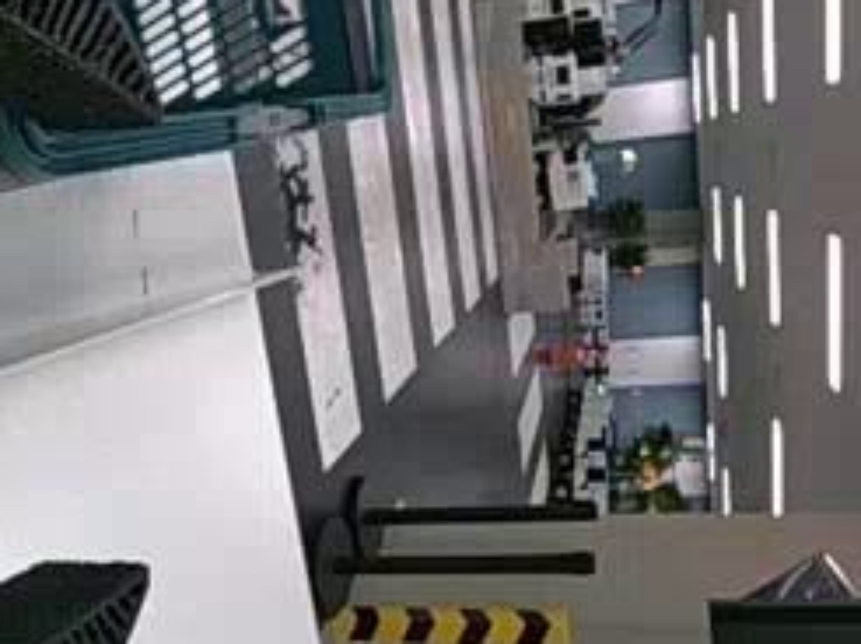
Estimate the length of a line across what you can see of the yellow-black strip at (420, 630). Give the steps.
Physical size: about 76.6 cm
Edges: (337, 630), (568, 630)
Size in pixels = 568 - 337 = 231 px
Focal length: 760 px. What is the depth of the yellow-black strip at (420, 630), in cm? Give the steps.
Distance = focal length * physical size / size in pixels = 760 * 76.6 / 231 = 252.0 cm
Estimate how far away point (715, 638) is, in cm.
159.1
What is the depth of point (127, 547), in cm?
43.1
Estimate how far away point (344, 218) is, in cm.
293.0
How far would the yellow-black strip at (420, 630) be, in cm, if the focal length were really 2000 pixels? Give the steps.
Distance = focal length * physical size / size in pixels = 2000 * 76.6 / 231 = 663.2 cm
